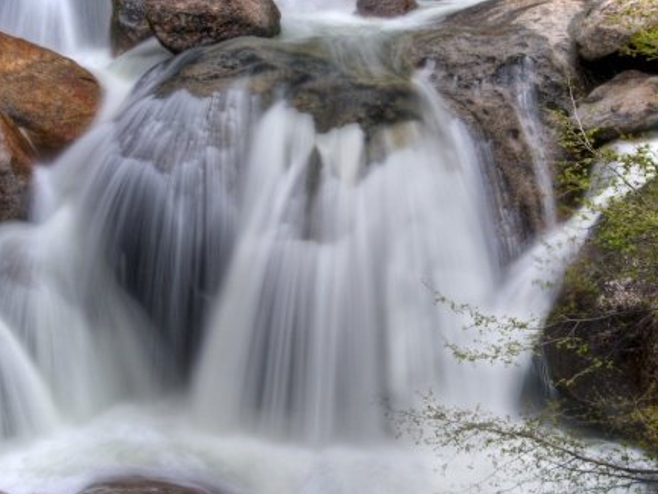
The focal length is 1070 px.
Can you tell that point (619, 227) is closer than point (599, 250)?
Yes

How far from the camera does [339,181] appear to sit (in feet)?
31.3

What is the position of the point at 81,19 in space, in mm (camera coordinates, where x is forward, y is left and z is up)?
(12918, 3013, 2773)

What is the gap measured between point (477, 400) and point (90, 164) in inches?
175

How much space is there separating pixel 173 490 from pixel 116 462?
0.76m

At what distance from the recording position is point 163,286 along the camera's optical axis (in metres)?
9.52

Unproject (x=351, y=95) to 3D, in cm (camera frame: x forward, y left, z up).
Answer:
(1019, -22, 145)

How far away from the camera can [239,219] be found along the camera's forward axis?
9533mm

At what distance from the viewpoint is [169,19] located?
1147 centimetres

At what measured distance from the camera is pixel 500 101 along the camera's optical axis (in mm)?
10342

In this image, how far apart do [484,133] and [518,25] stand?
1.92 meters

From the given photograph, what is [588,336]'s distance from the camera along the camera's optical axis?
827cm

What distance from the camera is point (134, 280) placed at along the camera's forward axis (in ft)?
31.5

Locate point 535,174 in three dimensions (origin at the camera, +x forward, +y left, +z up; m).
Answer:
(9.79, -1.87, 0.66)

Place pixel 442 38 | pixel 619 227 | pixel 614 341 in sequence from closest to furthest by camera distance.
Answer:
pixel 619 227, pixel 614 341, pixel 442 38

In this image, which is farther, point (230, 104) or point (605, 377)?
point (230, 104)

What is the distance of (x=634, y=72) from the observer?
1047 centimetres

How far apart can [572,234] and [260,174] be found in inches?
110

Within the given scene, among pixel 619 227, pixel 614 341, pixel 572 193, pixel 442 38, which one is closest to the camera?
pixel 619 227

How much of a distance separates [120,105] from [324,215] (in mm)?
3100

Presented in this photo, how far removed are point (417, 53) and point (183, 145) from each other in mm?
2813

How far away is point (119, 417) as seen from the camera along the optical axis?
913cm
